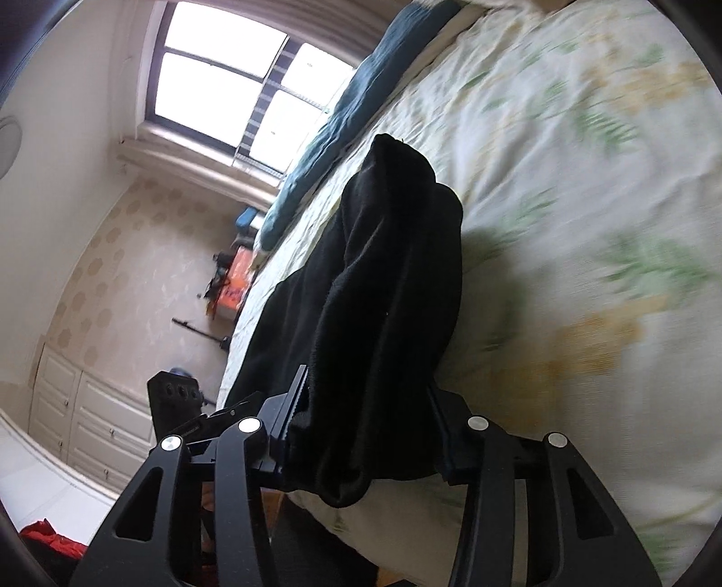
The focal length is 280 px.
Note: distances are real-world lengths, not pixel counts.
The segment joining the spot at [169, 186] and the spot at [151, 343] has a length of 158.2 cm.
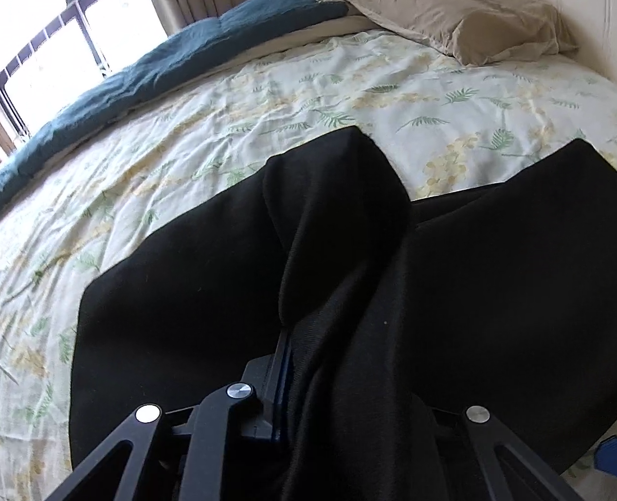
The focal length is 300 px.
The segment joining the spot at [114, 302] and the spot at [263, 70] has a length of 52.1 cm.
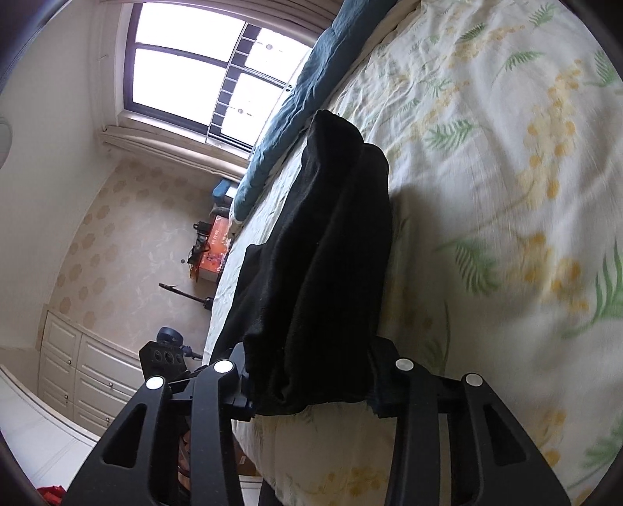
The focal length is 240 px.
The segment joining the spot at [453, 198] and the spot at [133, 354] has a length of 244.3 cm.
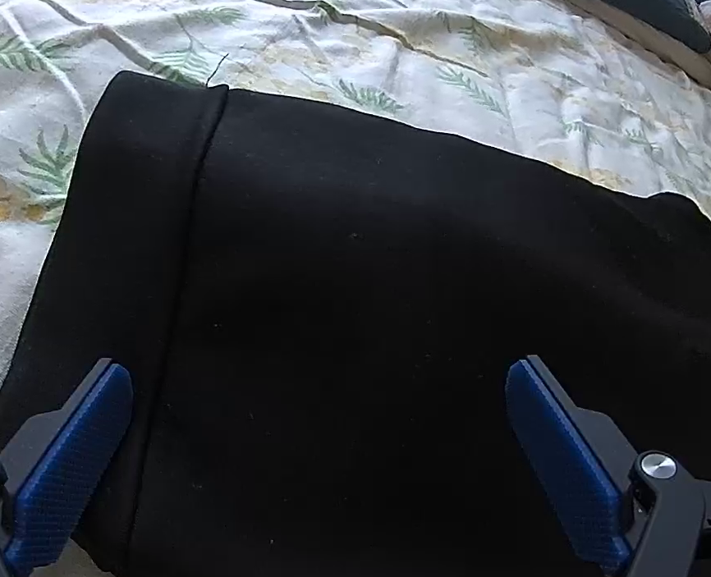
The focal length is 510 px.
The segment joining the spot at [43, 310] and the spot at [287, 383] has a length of 6.8 cm.
